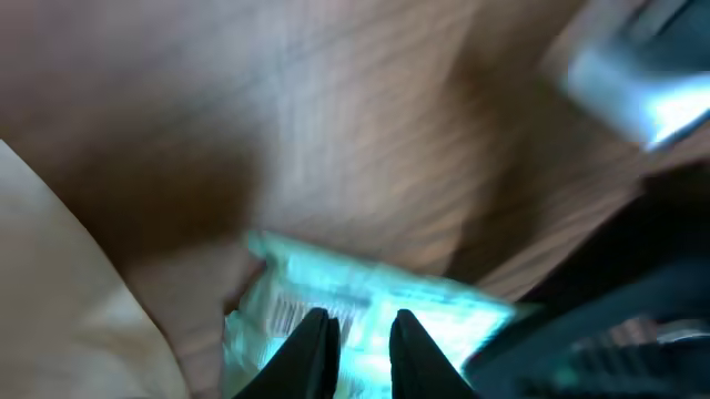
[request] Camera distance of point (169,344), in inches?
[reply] 4.6 inches, roughly.
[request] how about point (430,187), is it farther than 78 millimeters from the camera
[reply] Yes
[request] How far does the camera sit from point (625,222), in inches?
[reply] Close to 4.5 inches.
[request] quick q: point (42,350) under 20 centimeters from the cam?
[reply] Yes
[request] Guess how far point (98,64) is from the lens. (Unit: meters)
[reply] Maybe 0.099 meters.
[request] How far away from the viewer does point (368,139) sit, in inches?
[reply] It's 5.1 inches away.
